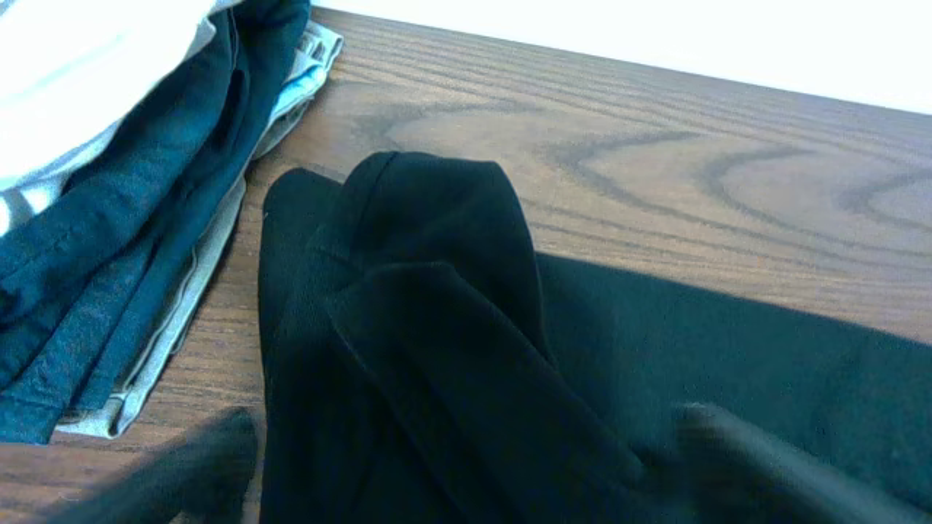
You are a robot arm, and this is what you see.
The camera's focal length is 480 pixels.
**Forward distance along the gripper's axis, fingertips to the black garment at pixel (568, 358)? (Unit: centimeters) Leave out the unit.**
10.4

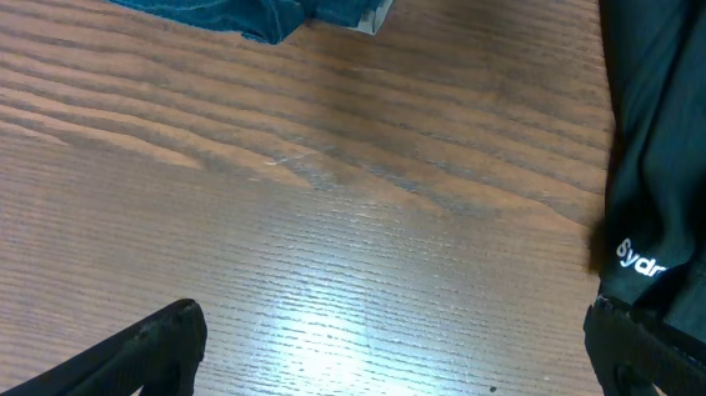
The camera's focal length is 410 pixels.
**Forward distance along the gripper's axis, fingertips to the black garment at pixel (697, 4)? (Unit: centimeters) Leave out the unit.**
15.4

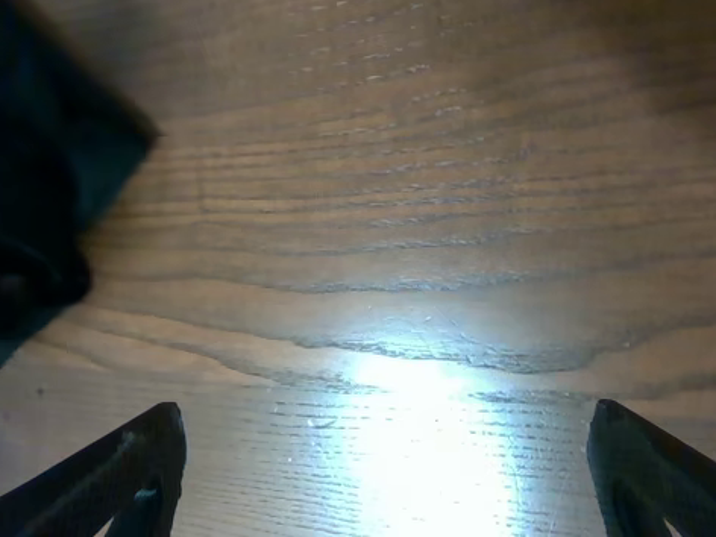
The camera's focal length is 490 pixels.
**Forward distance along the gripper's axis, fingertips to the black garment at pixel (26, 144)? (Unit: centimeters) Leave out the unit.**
16.8

